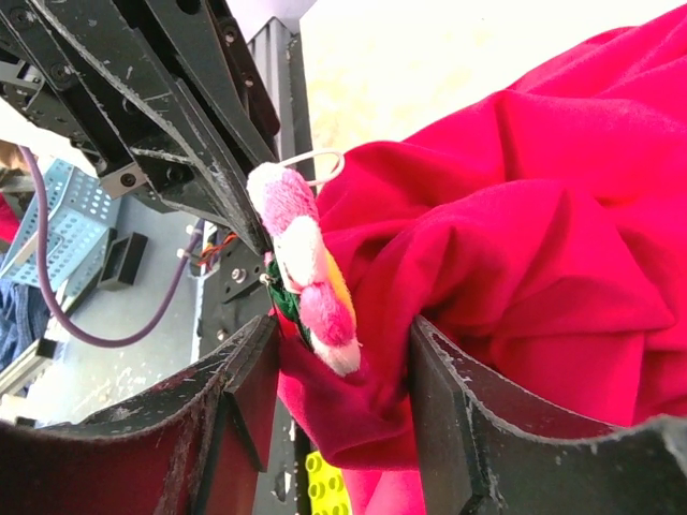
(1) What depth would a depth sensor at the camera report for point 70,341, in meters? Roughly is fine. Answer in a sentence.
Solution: Along the camera's viewing axis, point 70,341 is 0.67 m out.
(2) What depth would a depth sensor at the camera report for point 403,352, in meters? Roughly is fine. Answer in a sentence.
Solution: Along the camera's viewing axis, point 403,352 is 0.14 m out.
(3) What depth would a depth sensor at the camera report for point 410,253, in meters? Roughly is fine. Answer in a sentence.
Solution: Along the camera's viewing axis, point 410,253 is 0.15 m out.
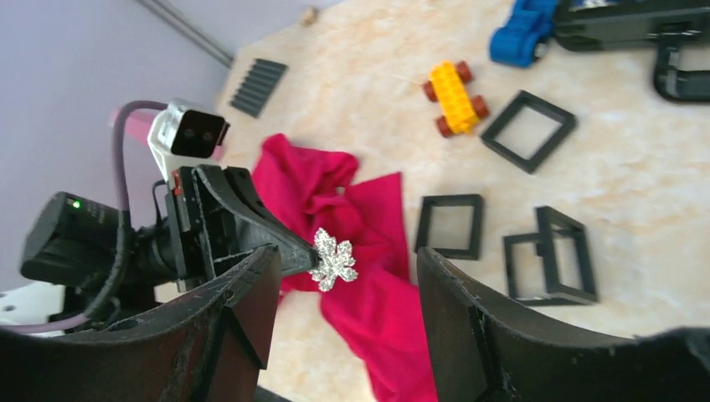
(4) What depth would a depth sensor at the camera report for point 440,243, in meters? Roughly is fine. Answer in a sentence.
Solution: Along the camera's viewing axis, point 440,243 is 0.41 m out.
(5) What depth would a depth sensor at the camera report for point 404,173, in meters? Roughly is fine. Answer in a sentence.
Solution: Along the camera's viewing axis, point 404,173 is 0.48 m out.
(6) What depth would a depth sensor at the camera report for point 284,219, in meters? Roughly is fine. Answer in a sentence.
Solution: Along the camera's viewing axis, point 284,219 is 0.49 m out.
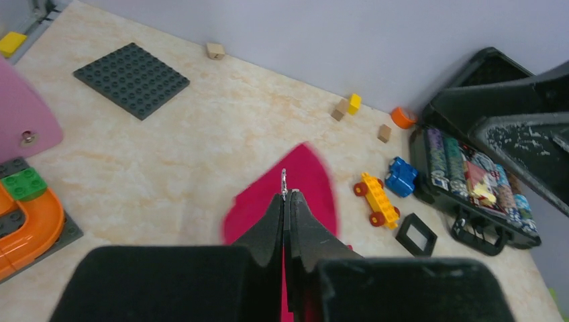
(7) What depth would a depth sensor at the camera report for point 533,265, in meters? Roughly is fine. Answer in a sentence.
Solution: Along the camera's viewing axis, point 533,265 is 0.69 m out.
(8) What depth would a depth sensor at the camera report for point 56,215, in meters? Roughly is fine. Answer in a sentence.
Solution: Along the camera's viewing axis, point 56,215 is 0.33 m out.
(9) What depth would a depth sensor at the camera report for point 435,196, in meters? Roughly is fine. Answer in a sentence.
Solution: Along the camera's viewing axis, point 435,196 is 0.61 m out.
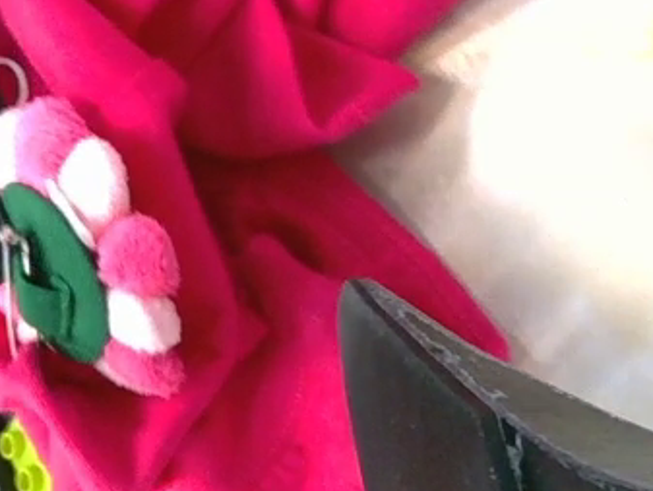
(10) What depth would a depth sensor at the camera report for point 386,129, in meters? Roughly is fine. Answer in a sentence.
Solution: Along the camera's viewing axis, point 386,129 is 0.20 m out.
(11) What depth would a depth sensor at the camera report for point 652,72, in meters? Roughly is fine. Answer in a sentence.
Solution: Along the camera's viewing axis, point 652,72 is 0.16 m out.
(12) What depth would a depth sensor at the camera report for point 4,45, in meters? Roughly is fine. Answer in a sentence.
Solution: Along the camera's viewing axis, point 4,45 is 0.19 m out.
